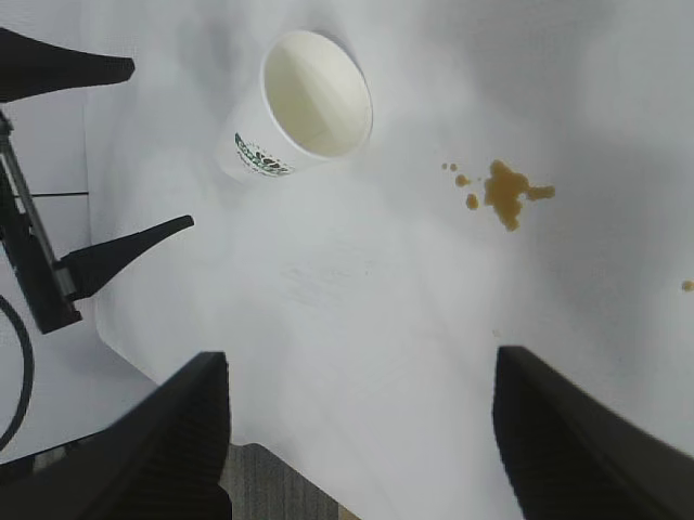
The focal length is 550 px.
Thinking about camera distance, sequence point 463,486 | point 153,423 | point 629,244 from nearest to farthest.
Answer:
point 153,423 → point 629,244 → point 463,486

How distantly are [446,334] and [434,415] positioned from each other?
5.5cm

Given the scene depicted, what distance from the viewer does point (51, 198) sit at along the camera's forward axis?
74.2cm

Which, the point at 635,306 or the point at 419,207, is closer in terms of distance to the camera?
the point at 635,306

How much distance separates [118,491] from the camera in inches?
2.75

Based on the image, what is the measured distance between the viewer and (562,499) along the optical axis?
89 millimetres

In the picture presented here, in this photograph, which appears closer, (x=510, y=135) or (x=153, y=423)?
(x=153, y=423)

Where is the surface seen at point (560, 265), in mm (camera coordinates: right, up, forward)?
(108, -9, 289)

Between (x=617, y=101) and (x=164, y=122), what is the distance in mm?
440

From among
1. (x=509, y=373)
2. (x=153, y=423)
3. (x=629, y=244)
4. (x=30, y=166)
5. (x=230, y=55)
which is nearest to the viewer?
(x=153, y=423)

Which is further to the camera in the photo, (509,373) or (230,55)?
(230,55)

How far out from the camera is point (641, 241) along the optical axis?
261 mm

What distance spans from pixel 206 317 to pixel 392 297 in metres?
0.241

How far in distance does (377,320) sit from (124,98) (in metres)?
0.425

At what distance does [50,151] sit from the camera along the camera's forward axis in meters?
0.728

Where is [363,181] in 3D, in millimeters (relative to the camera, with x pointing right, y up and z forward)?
(9, 46, 382)

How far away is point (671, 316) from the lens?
25.6 cm

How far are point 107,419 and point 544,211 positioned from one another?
805 millimetres

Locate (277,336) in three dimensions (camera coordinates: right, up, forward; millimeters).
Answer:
(-61, -73, 461)

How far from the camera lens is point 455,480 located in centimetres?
34.8

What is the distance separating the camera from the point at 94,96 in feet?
2.239

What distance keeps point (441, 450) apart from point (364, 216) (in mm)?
160

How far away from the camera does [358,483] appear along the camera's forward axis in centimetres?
40.4
